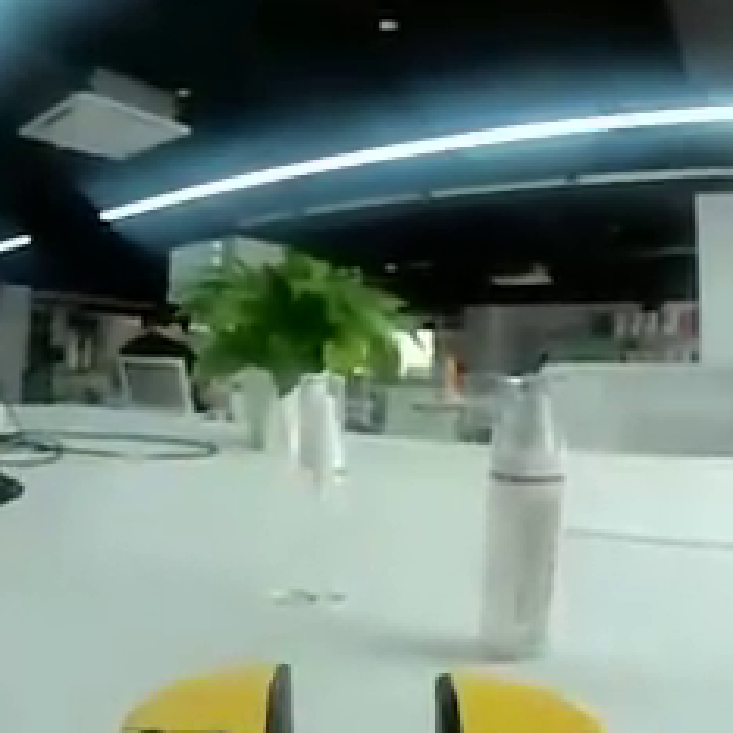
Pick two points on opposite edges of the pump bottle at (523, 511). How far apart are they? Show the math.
Actual size ≈ 3.3 cm
Edge pixels: (488, 510), (563, 514)
Size in the image = √((563 - 488)² + (514 - 510)²) = 75 px
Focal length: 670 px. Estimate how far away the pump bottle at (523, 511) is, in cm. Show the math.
Depth = focal length × actual size / size in the image = 670 × 3.3 / 75 = 29.5 cm
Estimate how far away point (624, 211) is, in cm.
487.6
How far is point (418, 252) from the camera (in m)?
5.223
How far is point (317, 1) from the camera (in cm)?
285.0
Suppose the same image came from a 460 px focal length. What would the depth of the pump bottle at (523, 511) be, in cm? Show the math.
Depth = focal length × actual size / size in the image = 460 × 3.3 / 75 = 20.2 cm
